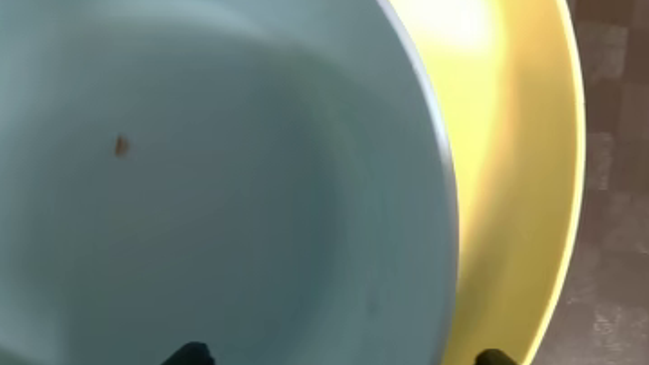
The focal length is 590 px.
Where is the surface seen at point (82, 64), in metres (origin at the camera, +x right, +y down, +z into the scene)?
(-0.054, -0.026, 0.132)

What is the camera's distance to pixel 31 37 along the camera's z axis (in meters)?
0.13

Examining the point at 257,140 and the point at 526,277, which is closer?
the point at 526,277

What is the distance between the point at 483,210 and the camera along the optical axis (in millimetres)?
119

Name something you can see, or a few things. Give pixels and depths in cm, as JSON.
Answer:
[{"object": "yellow plate", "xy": [512, 78], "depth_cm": 11.6}, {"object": "light blue bowl", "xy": [123, 168], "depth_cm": 13.4}]

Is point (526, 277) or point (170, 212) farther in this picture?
point (170, 212)

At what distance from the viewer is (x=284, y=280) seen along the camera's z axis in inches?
5.10

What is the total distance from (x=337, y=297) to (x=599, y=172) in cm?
6.4

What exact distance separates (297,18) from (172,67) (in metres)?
0.03

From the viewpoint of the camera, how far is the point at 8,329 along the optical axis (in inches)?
5.27

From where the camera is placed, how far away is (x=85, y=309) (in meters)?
0.13

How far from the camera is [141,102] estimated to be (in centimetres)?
13.3

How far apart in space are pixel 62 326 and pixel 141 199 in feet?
0.11

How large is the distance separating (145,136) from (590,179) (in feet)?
0.33

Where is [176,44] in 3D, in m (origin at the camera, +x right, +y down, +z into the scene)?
(-0.033, -0.031, 0.130)

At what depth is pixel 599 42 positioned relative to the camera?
0.13 m

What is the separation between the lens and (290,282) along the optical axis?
129 millimetres
